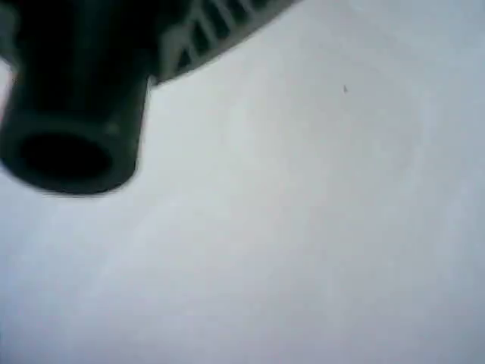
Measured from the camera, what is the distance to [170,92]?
18.6cm

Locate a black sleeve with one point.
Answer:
(73, 140)
